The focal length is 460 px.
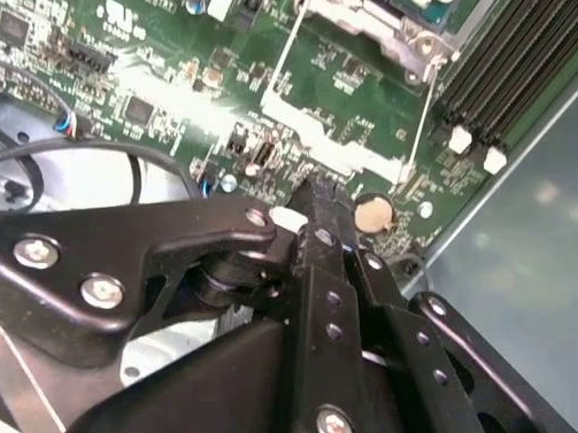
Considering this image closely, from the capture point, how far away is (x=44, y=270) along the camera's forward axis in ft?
0.219

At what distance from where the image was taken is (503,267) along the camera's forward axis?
19.4cm

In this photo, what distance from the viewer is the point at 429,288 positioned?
23.0 cm

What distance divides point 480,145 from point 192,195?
12.8cm

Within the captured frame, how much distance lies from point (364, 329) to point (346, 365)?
3.2cm

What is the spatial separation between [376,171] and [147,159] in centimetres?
10.9

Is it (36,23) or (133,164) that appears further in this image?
(133,164)

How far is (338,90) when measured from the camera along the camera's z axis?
0.674ft

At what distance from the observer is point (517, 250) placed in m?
0.191

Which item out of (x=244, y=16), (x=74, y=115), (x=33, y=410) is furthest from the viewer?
(x=74, y=115)

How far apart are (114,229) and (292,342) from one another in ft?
0.126

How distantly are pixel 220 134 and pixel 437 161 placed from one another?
0.105 metres

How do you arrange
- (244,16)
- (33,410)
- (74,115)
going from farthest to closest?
(74,115) > (244,16) > (33,410)

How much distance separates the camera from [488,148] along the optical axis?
20.5cm

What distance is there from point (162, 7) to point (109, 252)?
14.5cm

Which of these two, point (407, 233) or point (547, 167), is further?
point (407, 233)

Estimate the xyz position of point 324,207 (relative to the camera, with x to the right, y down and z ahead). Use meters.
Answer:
(0.011, -0.003, 0.146)

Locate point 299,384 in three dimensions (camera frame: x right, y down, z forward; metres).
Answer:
(0.002, 0.025, 0.066)

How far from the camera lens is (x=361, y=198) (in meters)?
0.230

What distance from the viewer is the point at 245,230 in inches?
4.32

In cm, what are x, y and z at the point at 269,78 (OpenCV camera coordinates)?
(-0.9, -6.0, 20.2)

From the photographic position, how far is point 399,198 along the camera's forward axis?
23.2 centimetres
